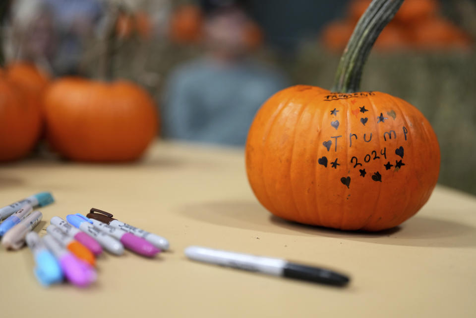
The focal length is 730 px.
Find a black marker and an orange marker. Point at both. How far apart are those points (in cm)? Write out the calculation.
Black marker: at (265, 266), depth ≈ 59.4 cm
Orange marker: at (72, 245), depth ≈ 60.3 cm
Difference across the image ≈ 16.0 cm
Depth difference = 60.3 - 59.4 = 0.9 cm
Total distance = sqrt(difference across the image^2 + depth difference^2) = sqrt(16.0^2 + 0.9^2) = 16.0 cm
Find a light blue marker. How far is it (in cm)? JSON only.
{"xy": [43, 261], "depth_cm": 56.8}
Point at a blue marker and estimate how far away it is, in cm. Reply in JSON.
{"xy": [96, 233], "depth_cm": 64.3}
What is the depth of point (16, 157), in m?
1.17
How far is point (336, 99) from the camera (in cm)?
74.5
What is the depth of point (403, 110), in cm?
73.8
